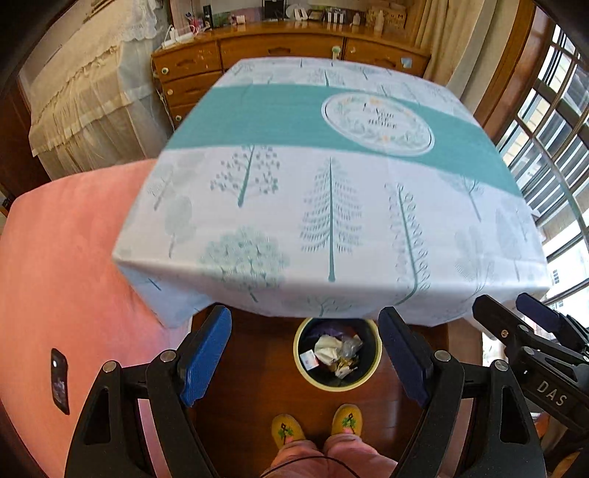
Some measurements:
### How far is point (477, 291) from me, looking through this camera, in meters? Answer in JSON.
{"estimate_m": 0.209}

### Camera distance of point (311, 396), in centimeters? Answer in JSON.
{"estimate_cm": 71.2}

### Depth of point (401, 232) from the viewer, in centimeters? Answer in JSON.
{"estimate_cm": 23.3}

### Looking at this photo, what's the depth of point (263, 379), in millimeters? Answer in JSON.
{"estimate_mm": 732}

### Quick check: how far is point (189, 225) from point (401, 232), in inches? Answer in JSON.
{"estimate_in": 9.3}

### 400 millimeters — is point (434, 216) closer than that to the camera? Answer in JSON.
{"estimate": true}

